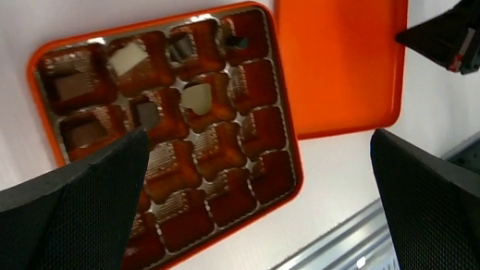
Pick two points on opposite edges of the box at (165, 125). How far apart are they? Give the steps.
True size ≈ 17.9 cm
Edges: (145, 22), (191, 253)
Size in the image = √((191 - 145)² + (253 - 22)²) = 236 px
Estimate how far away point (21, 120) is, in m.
0.259
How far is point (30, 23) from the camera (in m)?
0.256
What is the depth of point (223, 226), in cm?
30.0
